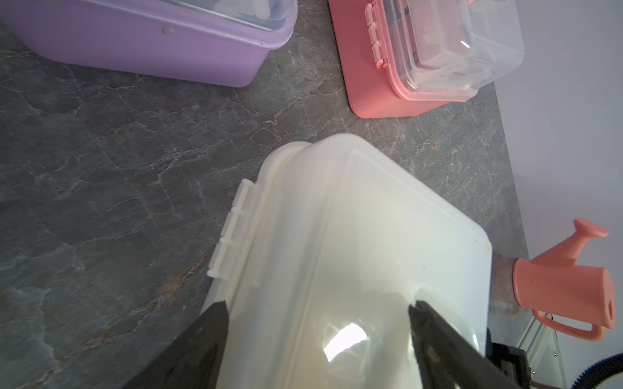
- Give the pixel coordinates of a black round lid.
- I can't answer that: there isn't a black round lid in the photo.
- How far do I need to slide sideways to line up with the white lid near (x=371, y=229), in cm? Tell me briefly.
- Probably 2.5 cm right.
